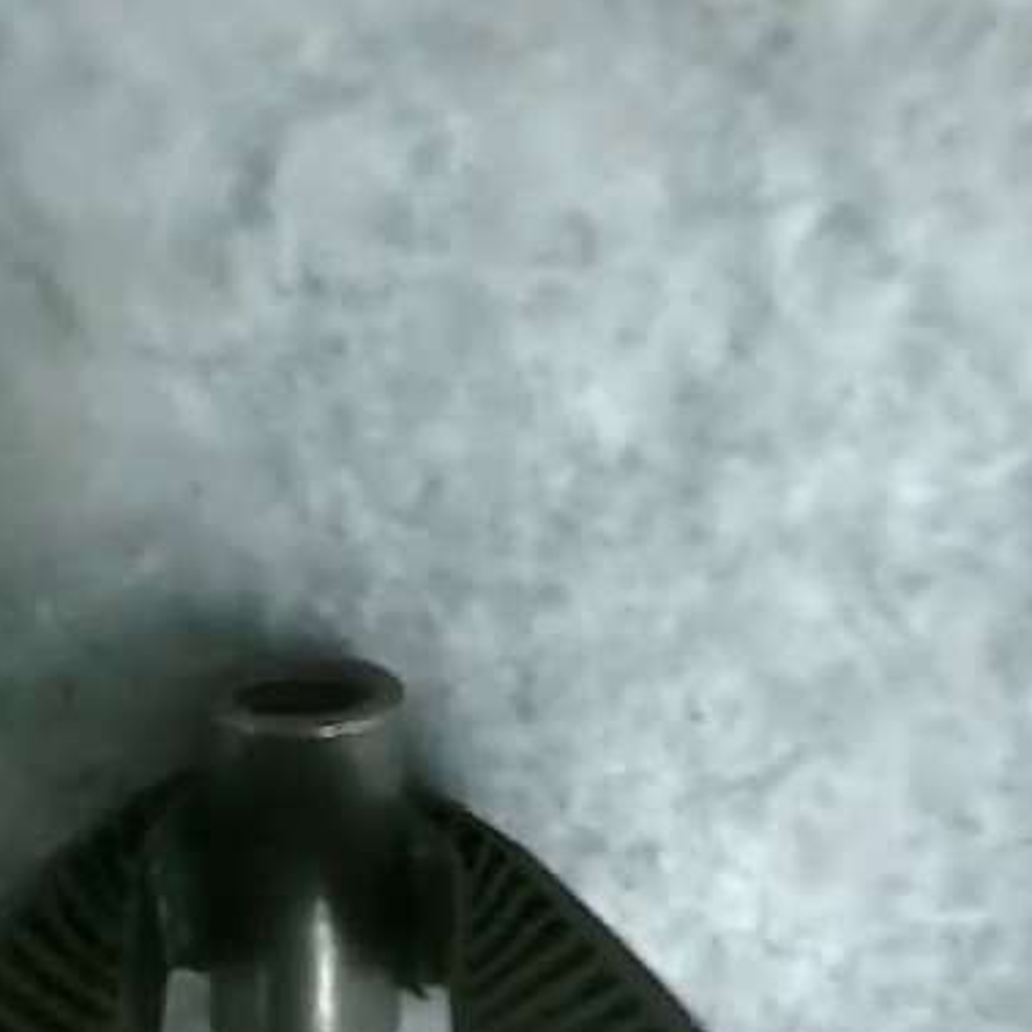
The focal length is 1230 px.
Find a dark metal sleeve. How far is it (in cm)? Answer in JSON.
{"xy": [301, 752], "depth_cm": 9.7}
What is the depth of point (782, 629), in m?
0.107
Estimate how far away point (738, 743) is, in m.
0.109
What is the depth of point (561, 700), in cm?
10.9
